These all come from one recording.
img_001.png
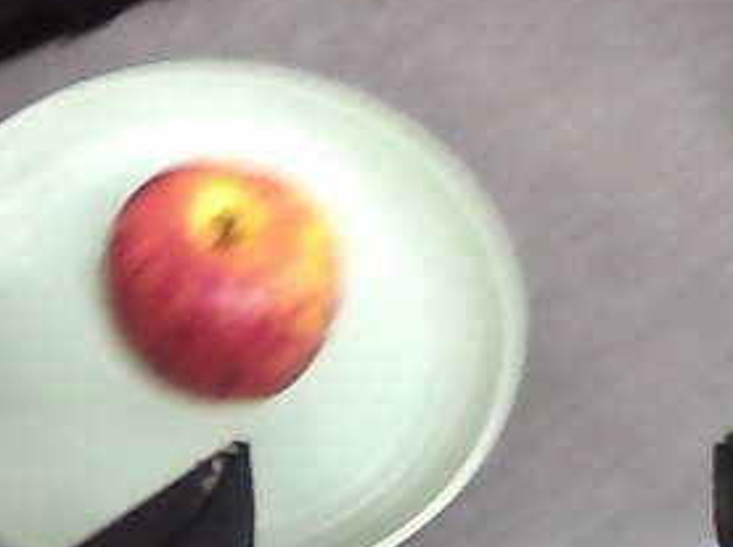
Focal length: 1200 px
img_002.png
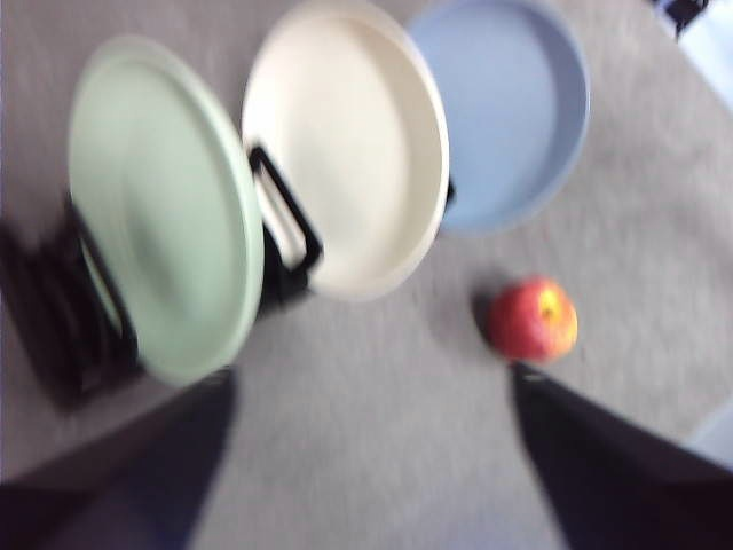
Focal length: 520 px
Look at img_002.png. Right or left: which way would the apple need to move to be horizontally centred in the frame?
left

